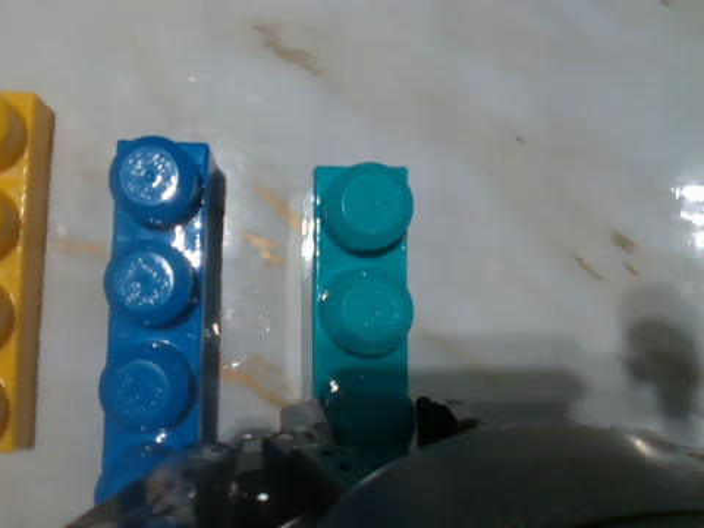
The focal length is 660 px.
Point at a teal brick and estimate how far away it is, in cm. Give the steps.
Pixel: (361, 302)
Endpoints: (312, 314), (412, 313)
Apparent size = sqrt((412 - 312)^2 + (314 - 313)^2) = 100 px
Real size: about 2.8 cm
Depth = focal length * real size / apparent size = 660 * 2.8 / 100 = 18.5 cm
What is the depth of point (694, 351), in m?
0.252
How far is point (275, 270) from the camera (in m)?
0.255
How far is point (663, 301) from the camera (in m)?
0.253
